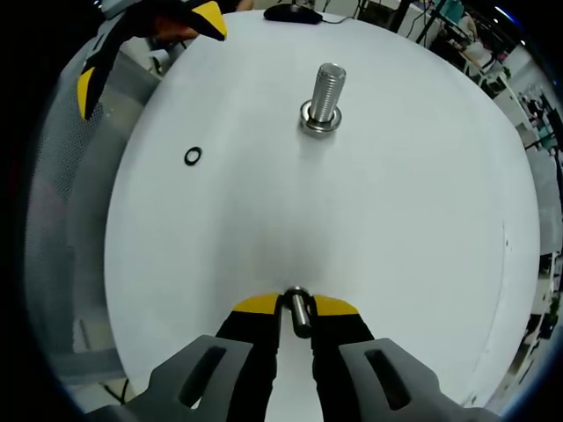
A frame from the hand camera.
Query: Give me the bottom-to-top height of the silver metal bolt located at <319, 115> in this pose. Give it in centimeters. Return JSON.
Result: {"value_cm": 6.7}
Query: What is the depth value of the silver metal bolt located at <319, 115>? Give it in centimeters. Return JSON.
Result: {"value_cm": 13.2}
